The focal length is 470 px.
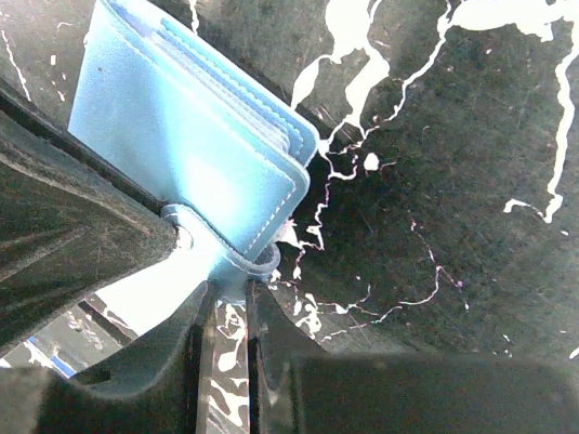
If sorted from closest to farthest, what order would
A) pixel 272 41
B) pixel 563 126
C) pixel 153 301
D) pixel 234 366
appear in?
pixel 563 126
pixel 272 41
pixel 153 301
pixel 234 366

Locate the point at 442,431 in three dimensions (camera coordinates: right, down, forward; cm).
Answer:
(1.0, 1.4, 3.1)

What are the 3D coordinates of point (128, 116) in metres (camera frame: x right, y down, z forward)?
(-0.047, -0.029, 0.135)

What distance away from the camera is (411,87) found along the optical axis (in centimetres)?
11.3

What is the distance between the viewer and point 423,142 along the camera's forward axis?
0.387 ft

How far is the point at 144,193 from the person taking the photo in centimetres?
13.3

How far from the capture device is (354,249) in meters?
0.14

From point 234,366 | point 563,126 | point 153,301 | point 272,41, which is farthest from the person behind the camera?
point 234,366

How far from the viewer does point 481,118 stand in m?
0.11

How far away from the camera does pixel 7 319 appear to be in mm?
106

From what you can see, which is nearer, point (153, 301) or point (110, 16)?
point (110, 16)

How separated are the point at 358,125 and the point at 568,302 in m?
0.07

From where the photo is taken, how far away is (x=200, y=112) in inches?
4.82

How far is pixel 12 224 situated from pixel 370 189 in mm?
88

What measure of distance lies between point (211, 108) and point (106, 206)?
0.04 metres

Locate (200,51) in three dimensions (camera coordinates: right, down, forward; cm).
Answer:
(-2.5, -4.7, 13.2)

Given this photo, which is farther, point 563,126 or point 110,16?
point 110,16

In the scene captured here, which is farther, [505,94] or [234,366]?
[234,366]

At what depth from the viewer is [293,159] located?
118 mm

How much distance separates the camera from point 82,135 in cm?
14.7

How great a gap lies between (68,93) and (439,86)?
0.424ft

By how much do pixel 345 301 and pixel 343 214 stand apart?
0.03 m

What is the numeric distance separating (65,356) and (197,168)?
0.20 metres
